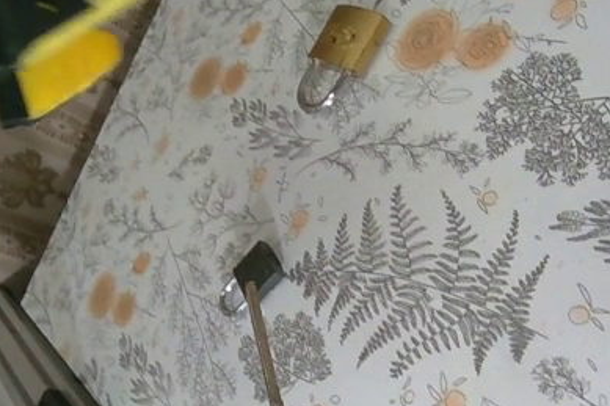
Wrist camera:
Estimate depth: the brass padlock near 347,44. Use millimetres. About 380 mm.
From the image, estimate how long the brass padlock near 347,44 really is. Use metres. About 0.071 m.
